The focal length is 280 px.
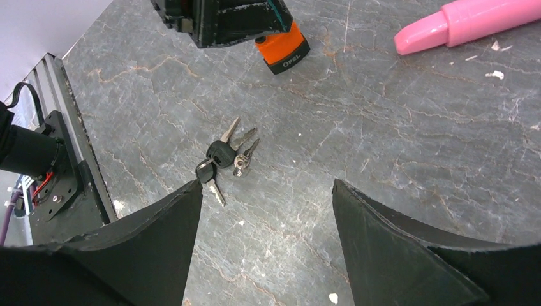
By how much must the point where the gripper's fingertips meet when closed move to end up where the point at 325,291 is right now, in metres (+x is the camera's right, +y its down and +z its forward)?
(0.043, 0.084, 0.052)

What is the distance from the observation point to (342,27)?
10.85 inches

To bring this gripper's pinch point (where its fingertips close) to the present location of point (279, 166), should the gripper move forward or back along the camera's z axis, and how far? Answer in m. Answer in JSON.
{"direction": "forward", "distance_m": 0.104}

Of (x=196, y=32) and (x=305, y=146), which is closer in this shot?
(x=196, y=32)

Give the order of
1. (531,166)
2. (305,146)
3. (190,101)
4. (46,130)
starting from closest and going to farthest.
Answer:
1. (531,166)
2. (305,146)
3. (190,101)
4. (46,130)

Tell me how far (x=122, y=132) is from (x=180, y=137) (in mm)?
111

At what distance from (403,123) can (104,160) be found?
14.38 inches

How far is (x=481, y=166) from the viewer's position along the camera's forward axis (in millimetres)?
187

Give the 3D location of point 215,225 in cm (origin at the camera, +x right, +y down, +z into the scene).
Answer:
(-5.1, 6.8, 26.1)

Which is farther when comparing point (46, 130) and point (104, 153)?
point (46, 130)

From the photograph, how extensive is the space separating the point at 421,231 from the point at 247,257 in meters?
0.183

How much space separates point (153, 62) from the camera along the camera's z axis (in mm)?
401

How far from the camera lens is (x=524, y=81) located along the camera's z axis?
0.192 m

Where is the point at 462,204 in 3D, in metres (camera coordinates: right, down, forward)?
(0.130, 0.034, 0.184)

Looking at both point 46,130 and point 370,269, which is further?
point 46,130

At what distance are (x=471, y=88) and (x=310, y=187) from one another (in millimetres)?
144

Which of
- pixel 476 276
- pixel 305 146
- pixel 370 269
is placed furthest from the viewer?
pixel 305 146

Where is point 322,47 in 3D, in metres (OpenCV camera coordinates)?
(0.054, -0.108, 0.278)

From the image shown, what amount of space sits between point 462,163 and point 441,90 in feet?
0.200

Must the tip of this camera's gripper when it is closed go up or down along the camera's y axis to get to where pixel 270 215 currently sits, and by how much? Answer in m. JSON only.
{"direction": "down", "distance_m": 0.036}

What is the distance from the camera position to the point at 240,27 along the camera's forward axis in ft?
0.647

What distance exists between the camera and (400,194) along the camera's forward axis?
203 millimetres

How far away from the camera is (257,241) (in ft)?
0.781

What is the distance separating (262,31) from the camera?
21.1cm

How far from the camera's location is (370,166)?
21.8 cm

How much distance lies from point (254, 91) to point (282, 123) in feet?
0.186

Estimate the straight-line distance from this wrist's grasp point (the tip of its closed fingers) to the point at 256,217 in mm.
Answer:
105
